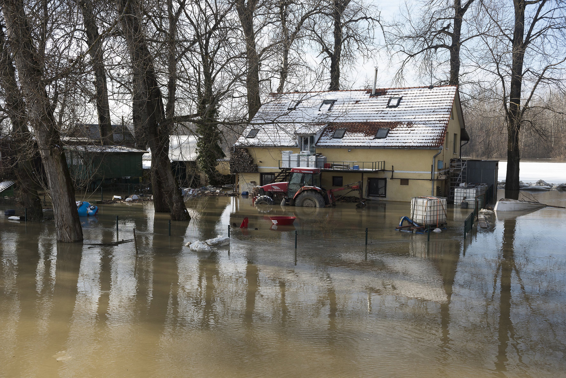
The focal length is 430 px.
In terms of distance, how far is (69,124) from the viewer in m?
12.5

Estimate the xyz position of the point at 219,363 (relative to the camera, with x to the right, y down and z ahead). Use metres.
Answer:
(-0.97, 2.66, 6.64)

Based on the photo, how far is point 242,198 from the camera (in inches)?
1120

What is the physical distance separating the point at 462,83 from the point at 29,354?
115 ft

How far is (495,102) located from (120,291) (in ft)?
112

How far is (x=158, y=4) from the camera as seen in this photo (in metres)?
13.6

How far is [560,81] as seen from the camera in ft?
98.2

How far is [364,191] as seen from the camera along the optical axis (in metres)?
27.5

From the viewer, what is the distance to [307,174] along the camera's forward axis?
2453cm

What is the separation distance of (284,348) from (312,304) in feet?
6.89

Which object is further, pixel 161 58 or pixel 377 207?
pixel 377 207

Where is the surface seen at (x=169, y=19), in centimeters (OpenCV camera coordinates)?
(-372, -557, 1430)

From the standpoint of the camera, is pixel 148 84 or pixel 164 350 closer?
pixel 164 350

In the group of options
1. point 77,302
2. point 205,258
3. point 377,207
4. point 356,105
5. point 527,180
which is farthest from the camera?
point 527,180

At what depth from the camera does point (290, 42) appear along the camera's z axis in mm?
15555

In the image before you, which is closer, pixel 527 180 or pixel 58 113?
pixel 58 113

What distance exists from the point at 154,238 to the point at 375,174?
52.1 feet

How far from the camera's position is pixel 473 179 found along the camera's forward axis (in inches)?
1188

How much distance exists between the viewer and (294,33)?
15.6 metres

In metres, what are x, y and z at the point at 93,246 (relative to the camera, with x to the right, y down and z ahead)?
(-6.13, 1.87, 14.09)

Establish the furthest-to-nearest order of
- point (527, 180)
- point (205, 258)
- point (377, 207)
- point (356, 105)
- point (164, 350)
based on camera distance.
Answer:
1. point (527, 180)
2. point (356, 105)
3. point (377, 207)
4. point (205, 258)
5. point (164, 350)

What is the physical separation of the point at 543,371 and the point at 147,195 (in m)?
25.8

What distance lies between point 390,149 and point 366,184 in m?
2.69
